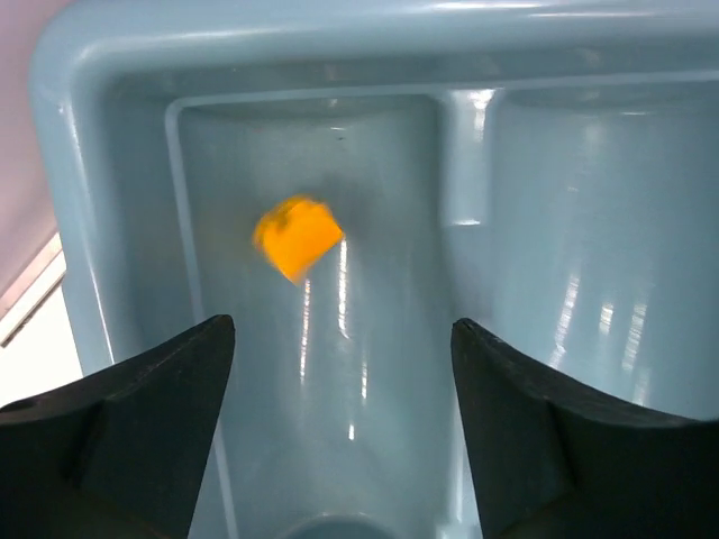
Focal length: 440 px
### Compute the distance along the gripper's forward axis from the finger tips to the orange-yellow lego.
5 cm.

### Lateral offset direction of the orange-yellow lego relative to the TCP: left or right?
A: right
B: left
B

